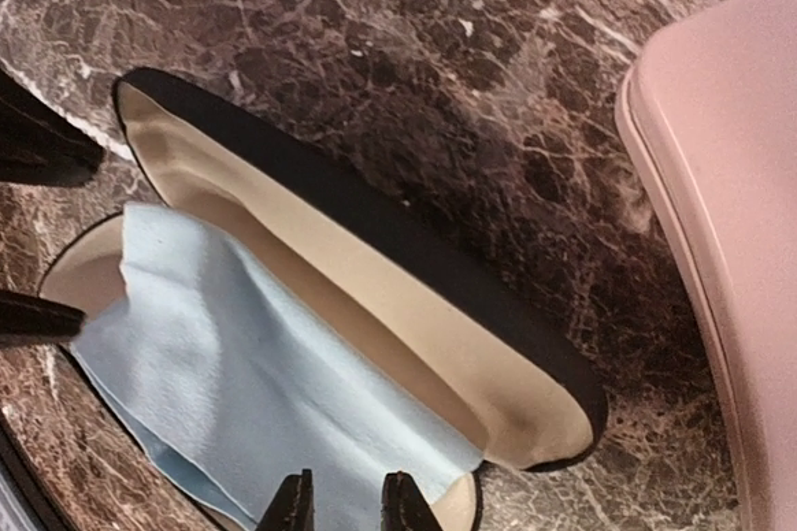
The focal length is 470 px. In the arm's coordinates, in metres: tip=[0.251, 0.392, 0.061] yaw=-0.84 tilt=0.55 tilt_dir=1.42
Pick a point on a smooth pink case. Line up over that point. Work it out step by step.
Smooth pink case: pixel (707, 103)
Going straight down, the gripper lands at: (382, 449)
Offset right in the image ≈ 0.078 m
Offset up in the image ≈ 0.084 m
Image right, in the arm's axes = (cos(yaw), sin(yaw)) = (cos(-0.84), sin(-0.84)) = (0.667, -0.745)
Image up, in the arm's axes = (-sin(yaw), cos(yaw)) = (0.745, 0.667)
Move = offset right × image right + offset up × image up = 0.078 × (0.667, -0.745) + 0.084 × (0.745, 0.667) = (0.115, -0.002) m
Target = tip + move = (0.251, 0.392) + (0.115, -0.002) = (0.366, 0.390) m
Length of the move = √(0.115² + (-0.002)²) = 0.115 m
Lined up to begin with (within 0.02 m)? 0.115 ≥ 0.02, so no
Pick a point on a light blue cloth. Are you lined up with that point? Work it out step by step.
Light blue cloth: pixel (238, 392)
Going straight down, the gripper lands at: (382, 449)
Offset right in the image ≈ -0.033 m
Offset up in the image ≈ 0.017 m
Image right, in the arm's axes = (cos(yaw), sin(yaw)) = (cos(-0.84), sin(-0.84)) = (0.667, -0.745)
Image up, in the arm's axes = (-sin(yaw), cos(yaw)) = (0.745, 0.667)
Move = offset right × image right + offset up × image up = -0.033 × (0.667, -0.745) + 0.017 × (0.745, 0.667) = (-0.009, 0.036) m
Target = tip + move = (0.251, 0.392) + (-0.009, 0.036) = (0.242, 0.428) m
Length of the move = √((-0.009)² + 0.036²) = 0.037 m
Lined up (within 0.02 m)? 0.037 ≥ 0.02, so no
